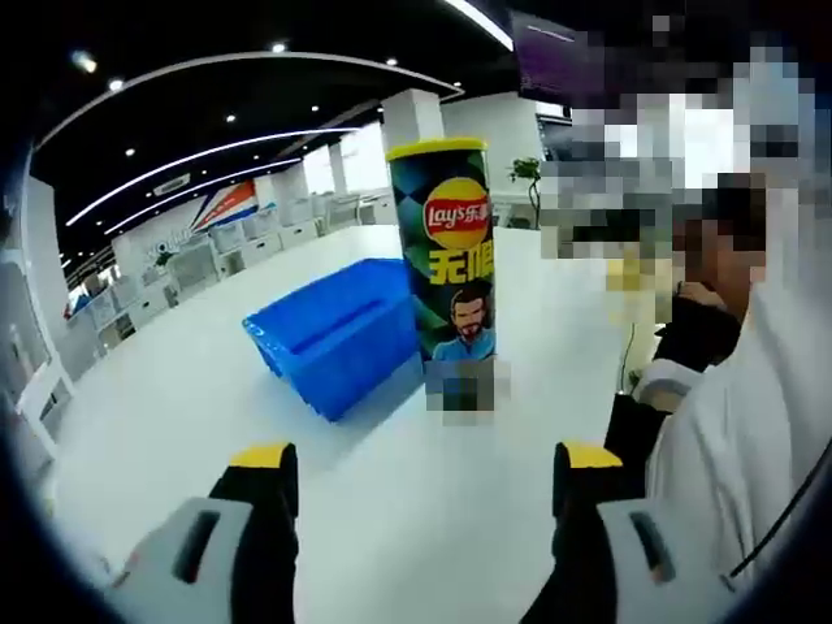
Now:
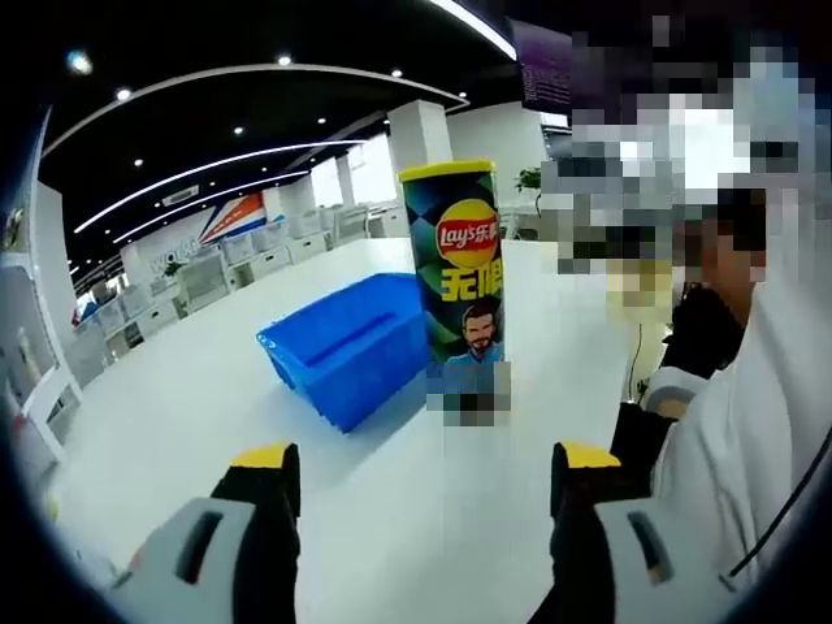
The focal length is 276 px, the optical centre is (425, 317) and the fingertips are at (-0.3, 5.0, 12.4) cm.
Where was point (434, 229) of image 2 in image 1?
[422, 208]
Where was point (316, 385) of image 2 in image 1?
[301, 372]
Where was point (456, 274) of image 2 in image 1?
[445, 256]
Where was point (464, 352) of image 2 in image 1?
[453, 338]
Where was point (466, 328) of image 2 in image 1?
[454, 313]
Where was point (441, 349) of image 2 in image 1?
[429, 334]
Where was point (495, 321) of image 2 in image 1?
[486, 306]
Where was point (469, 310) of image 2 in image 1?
[458, 294]
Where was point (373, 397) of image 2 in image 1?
[360, 385]
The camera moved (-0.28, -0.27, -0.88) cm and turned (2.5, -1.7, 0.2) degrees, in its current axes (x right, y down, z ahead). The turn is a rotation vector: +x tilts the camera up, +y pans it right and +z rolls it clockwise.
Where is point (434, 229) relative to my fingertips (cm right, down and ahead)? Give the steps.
Same point in image 1: (422, 208)
Lens distortion: small
With the camera's turn undone = (422, 208) rotated by (-2.5, 1.7, -0.2) degrees = (430, 222)
Parallax in y = 222 - 229 = -7 px, too small to triangulate
Estimated depth ≈ 16.9 cm
Right of the camera ≈ 0.6 cm
Down from the camera ≈ -5.6 cm
From the fingertips = (right, down, depth) - fingertips = (0.6, -5.6, 16.9) - (-0.3, 5.0, 12.4) = (0.9, -10.6, 4.5) cm
Would closing now pinch that exact spot? no
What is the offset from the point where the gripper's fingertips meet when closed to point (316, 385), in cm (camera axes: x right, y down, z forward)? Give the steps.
Same point in image 1: (301, 372)
Lens distortion: small
With the camera's turn undone = (301, 372) rotated by (-2.5, 1.7, -0.2) degrees = (310, 384)
Parallax in x = 310 - 316 = -6 px, too small to triangulate
Estimated depth ≈ 20.9 cm
Right of the camera ≈ -8.9 cm
Down from the camera ≈ 5.6 cm
From the fingertips = (right, down, depth) - fingertips = (-8.9, 5.6, 20.9) - (-0.3, 5.0, 12.4) = (-8.6, 0.6, 8.5) cm
Would closing now pinch that exact spot? no
